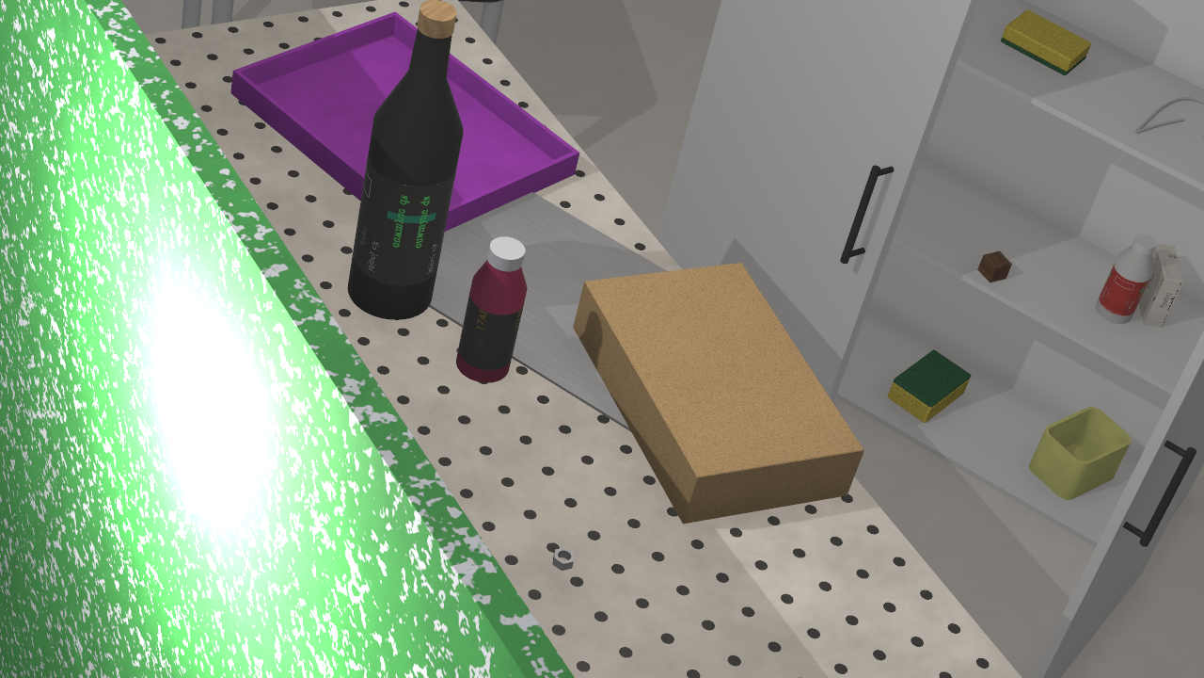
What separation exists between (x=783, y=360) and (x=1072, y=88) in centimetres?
112.9

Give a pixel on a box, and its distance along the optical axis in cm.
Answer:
[716,392], 185.8 cm

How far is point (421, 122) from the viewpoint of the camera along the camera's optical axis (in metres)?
1.80

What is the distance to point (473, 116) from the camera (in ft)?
7.17

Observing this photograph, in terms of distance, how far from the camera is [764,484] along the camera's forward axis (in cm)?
181.8

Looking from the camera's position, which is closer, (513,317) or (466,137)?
(513,317)

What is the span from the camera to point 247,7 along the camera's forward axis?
373.5 cm

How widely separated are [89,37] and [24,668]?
637mm

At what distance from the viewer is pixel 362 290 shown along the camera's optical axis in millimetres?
1922

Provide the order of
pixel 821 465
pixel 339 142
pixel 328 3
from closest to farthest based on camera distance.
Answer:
pixel 821 465, pixel 339 142, pixel 328 3

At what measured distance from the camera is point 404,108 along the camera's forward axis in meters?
1.80

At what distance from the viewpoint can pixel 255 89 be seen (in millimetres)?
2107

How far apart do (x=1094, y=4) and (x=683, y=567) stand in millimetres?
1478

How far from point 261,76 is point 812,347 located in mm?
1124

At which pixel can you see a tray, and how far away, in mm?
(354, 82), 2187 mm

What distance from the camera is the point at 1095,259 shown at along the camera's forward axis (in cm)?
312.4

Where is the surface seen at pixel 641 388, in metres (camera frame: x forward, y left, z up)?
(1.854, -0.033, -0.042)

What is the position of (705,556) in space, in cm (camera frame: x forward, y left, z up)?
(179.4, -8.5, -17.8)

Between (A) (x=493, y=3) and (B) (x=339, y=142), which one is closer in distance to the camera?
(B) (x=339, y=142)
